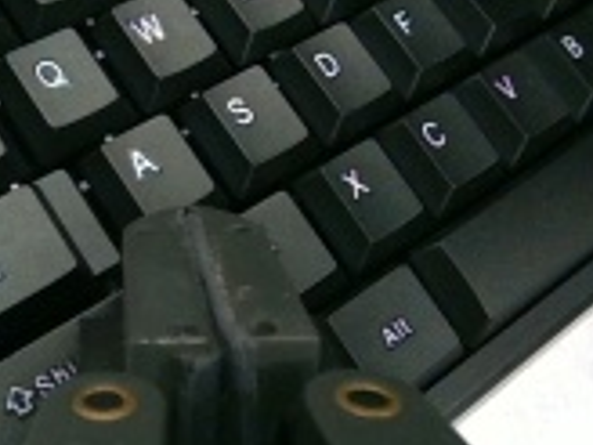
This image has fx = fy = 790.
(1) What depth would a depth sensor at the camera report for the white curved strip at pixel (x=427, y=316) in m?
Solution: not in view
(2) Give the depth of the surface at (x=395, y=327) relative to the camera. [m]
Solution: approximately 0.121 metres
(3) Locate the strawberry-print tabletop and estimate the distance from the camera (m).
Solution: strawberry-print tabletop not visible
(4) How far is the surface at (x=414, y=124) from me, looking through this camera in m?
Solution: approximately 0.135 metres
